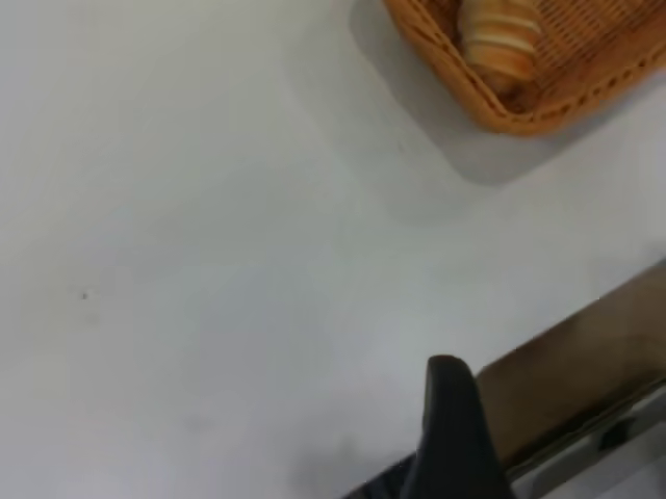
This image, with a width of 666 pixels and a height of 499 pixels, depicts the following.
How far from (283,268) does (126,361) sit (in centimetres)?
13.5

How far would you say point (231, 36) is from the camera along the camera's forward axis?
53.4 cm

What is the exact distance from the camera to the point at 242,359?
474 millimetres

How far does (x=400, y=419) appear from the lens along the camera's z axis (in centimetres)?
46.1

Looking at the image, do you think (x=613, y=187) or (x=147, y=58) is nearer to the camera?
(x=613, y=187)

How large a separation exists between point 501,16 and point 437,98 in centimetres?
7.9

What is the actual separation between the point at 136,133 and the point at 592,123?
14.31 inches

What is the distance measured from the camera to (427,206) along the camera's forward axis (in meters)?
0.50

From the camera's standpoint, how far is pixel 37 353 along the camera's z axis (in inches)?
18.90

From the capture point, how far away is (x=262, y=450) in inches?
18.06

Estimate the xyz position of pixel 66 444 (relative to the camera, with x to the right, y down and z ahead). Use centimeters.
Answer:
(-19.8, 13.5, 46.4)

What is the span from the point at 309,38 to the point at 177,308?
0.25 meters

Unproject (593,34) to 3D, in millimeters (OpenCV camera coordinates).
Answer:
(201, -177, 512)

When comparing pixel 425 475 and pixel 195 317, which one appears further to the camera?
pixel 195 317

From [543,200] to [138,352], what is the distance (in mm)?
329

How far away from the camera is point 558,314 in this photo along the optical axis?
18.71 inches

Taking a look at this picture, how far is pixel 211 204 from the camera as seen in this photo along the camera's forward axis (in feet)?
1.65

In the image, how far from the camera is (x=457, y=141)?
0.51m

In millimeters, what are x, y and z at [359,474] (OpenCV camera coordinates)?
(14, 154, 453)

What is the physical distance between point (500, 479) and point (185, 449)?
0.41m

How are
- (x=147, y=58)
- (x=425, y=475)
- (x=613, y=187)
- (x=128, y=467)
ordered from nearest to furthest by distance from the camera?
(x=425, y=475) < (x=128, y=467) < (x=613, y=187) < (x=147, y=58)

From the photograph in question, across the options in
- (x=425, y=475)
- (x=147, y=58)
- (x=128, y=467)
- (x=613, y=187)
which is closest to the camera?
(x=425, y=475)

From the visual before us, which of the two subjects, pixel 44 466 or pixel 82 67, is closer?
pixel 44 466
